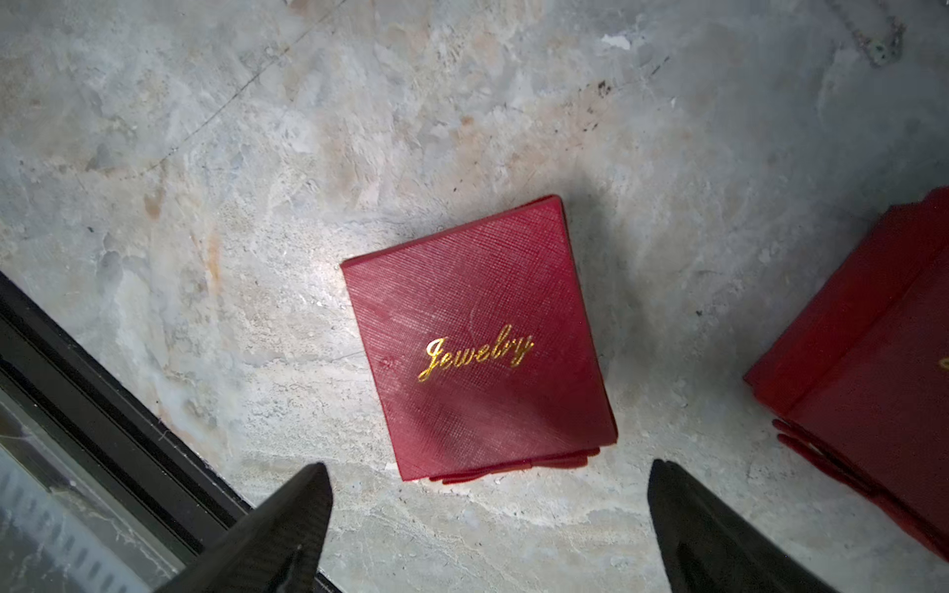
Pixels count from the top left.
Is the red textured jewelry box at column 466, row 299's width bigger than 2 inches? yes
